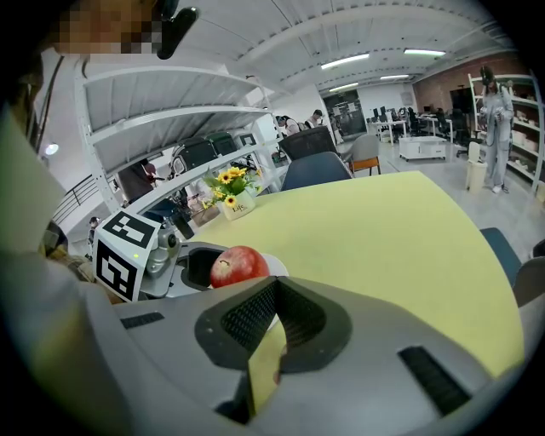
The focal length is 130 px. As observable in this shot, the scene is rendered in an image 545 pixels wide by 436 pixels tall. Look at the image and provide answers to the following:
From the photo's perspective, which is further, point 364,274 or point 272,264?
point 272,264

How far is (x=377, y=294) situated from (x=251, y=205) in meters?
0.43

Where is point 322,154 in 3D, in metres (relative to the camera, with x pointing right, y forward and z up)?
(0.271, 0.678, 0.348)

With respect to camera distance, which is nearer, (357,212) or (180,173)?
(357,212)

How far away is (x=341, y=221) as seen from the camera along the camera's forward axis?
10.03 inches

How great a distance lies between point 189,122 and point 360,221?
136.7 cm

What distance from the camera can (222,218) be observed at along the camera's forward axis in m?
0.53

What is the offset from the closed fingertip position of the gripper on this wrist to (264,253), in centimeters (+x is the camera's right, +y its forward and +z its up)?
(-1.6, 15.6, -2.7)

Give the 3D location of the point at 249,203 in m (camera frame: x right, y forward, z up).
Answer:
(-0.095, 0.461, 0.040)

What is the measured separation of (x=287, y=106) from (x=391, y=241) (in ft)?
20.27

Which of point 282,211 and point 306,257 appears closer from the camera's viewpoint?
point 306,257

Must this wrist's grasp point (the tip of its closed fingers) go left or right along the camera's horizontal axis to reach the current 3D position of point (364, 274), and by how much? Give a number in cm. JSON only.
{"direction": "right", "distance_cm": 13.2}

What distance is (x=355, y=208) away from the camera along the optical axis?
27.2 centimetres

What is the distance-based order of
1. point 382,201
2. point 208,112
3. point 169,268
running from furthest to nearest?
point 208,112 → point 382,201 → point 169,268

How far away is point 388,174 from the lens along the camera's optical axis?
1.058 feet

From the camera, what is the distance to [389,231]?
184 mm

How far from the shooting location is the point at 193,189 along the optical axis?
2040mm

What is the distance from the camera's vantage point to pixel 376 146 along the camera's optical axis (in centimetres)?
109.1

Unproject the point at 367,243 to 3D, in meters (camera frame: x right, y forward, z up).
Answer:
(0.155, 0.187, -0.049)

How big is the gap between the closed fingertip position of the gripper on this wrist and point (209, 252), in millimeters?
140

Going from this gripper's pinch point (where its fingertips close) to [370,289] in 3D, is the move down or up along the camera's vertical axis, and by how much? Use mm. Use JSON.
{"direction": "down", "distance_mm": 44}

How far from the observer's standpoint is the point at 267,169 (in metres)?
2.25

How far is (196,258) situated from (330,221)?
0.27 meters

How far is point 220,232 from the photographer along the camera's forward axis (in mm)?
429

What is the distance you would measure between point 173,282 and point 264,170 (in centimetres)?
233.6

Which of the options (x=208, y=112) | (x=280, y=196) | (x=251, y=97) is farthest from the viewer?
(x=251, y=97)

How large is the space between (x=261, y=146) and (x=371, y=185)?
50.26 inches
